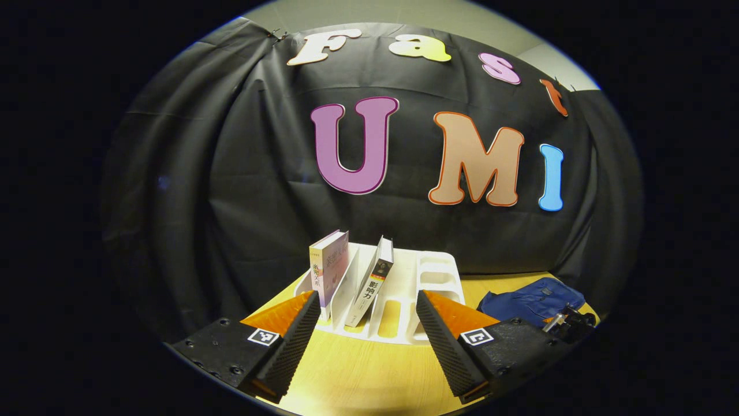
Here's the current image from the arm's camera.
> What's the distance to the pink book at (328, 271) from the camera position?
Around 356 mm.
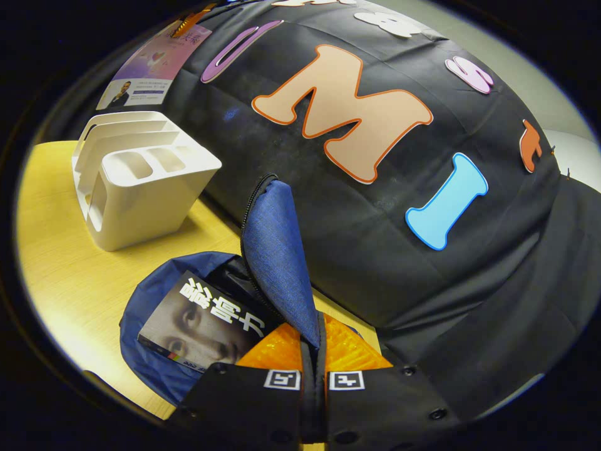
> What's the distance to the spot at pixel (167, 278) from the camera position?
Around 207 mm.
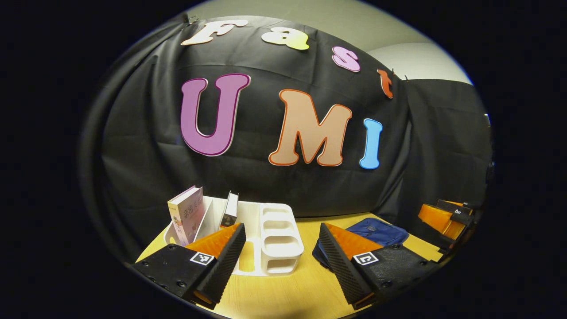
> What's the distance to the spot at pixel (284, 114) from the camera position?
Around 455 mm.
